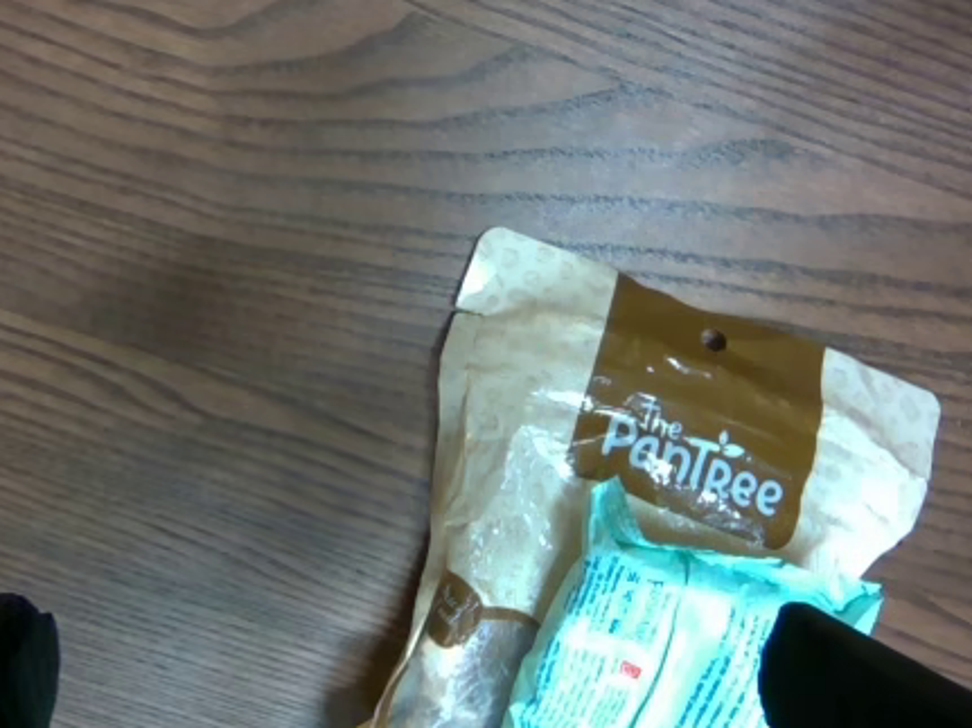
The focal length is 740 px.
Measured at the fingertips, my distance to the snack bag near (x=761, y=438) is 15.7 centimetres.
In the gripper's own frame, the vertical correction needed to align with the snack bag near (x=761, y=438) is 3.5 centimetres down.
